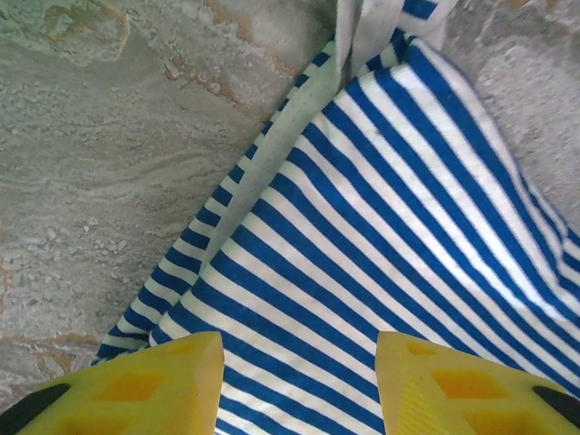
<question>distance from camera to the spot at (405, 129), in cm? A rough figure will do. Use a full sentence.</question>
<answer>By my estimate, the spot at (405, 129) is 11cm from the camera.</answer>
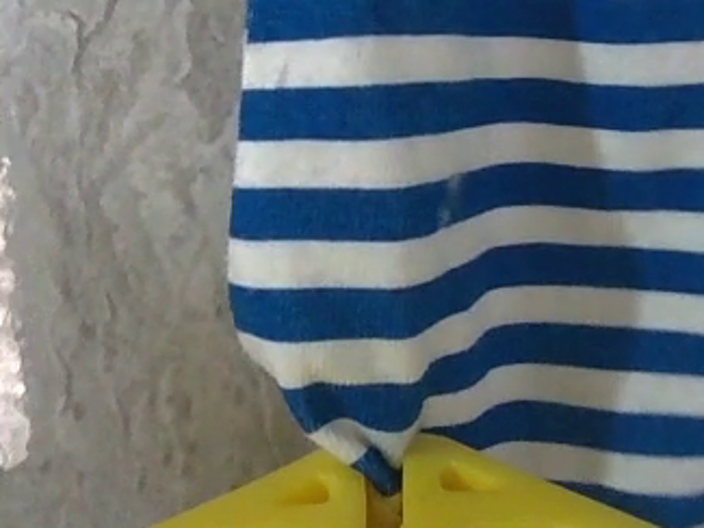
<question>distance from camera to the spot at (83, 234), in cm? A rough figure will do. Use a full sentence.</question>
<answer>By my estimate, the spot at (83, 234) is 10cm from the camera.</answer>
